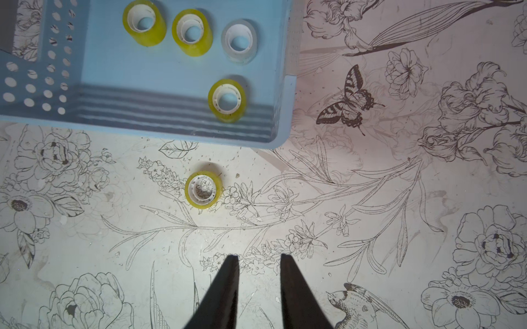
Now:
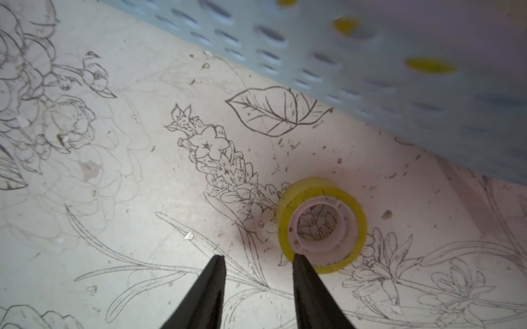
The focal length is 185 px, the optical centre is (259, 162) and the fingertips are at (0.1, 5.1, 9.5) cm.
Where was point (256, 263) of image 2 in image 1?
[188, 216]
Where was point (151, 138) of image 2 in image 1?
[132, 174]
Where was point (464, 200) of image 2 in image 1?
[267, 159]
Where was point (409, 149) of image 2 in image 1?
[235, 146]
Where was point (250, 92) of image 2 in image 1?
[167, 144]
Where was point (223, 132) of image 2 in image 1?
[160, 162]
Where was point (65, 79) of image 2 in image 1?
[95, 161]
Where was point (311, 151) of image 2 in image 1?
[197, 159]
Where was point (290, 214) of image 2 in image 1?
[187, 188]
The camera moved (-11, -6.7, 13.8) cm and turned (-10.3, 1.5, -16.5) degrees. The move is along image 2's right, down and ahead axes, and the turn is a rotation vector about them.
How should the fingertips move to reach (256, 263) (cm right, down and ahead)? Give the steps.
Same point in image 1: (188, 216)
Lens distortion: small
Corrected for the turn = (188, 216) rotated by (10.3, -1.5, 16.5) degrees = (177, 160)
Parallax in y = 160 − 263 = -103 px
Pixels from centre = 160 − 162 = -2 px
Depth = (focal length × move down − pixels from centre × move ahead) ÷ parallax = (185 × (-6.7) − (-2) × 13.8) ÷ (-103) = (-1239.5 − (-27.6)) ÷ (-103) = -1211.9 ÷ (-103) = 11.8 cm
Right of the camera ≈ -0.2 cm
Down from the camera ≈ 6.1 cm
Offset = (right, down, depth) − fingertips = (-0.2, 6.1, 11.8) − (0.1, 5.1, 9.5) = (-0.3, 1.0, 2.3) cm
Is that point where the fingertips would close? no
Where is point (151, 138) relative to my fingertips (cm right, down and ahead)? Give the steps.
Same point in image 1: (132, 174)
Lens distortion: small
Corrected for the turn = (132, 174) rotated by (10.3, -1.5, 16.5) degrees = (129, 102)
Parallax in y = 102 − 138 = -36 px
Pixels from centre = 102 − 162 = -60 px
Depth = (focal length × move down − pixels from centre × move ahead) ÷ parallax = (185 × (-6.7) − (-60) × 13.8) ÷ (-36) = (-1239.5 − (-828)) ÷ (-36) = -411.5 ÷ (-36) = 11.4 cm
Right of the camera = (x − centre x) × depth ÷ focal length = (151 − 259) × 11.4 ÷ 185 = -6.7 cm
Down from the camera = (y − centre y) × depth ÷ focal length = (138 − 162) × 11.4 ÷ 185 = -1.5 cm
Offset = (right, down, depth) − fingertips = (-6.7, -1.5, 11.4) − (0.1, 5.1, 9.5) = (-6.8, -6.6, 1.9) cm
Is that point where the fingertips would close? no
